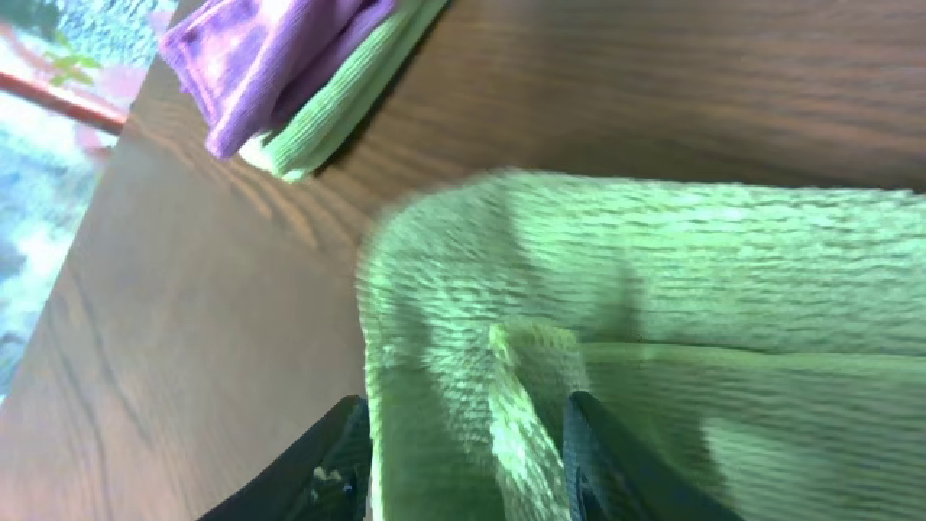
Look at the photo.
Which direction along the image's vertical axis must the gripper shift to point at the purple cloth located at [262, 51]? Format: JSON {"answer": "up"}
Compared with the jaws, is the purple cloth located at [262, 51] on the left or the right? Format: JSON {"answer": "left"}
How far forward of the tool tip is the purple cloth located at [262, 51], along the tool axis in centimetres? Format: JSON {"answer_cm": 17.9}
